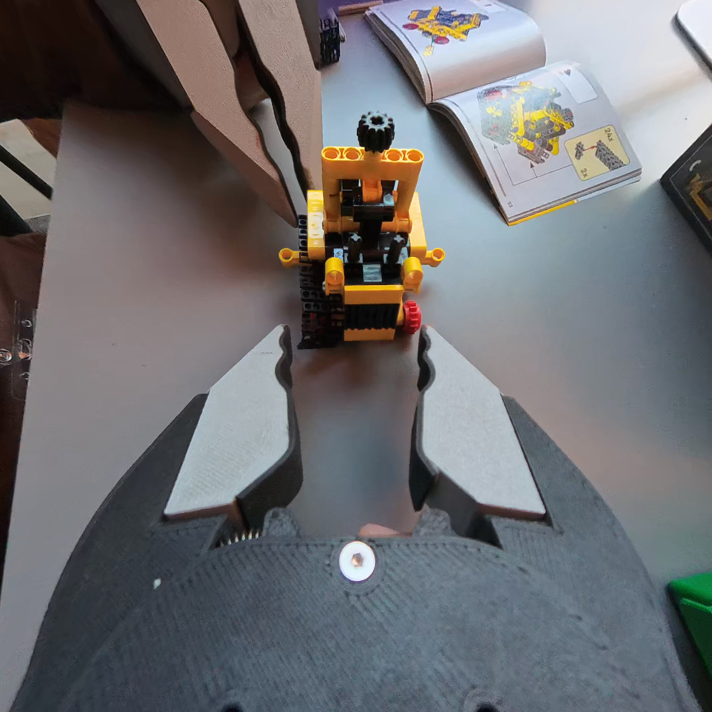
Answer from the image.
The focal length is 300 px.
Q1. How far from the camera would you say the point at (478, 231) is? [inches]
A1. 7.4 in

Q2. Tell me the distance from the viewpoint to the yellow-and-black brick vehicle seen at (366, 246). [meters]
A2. 0.127 m

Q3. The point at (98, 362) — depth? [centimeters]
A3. 16.3 cm

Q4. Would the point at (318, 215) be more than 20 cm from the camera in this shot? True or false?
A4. False

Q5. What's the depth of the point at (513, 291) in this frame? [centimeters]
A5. 17.4 cm

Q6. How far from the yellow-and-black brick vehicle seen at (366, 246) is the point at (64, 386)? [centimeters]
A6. 17.5 cm

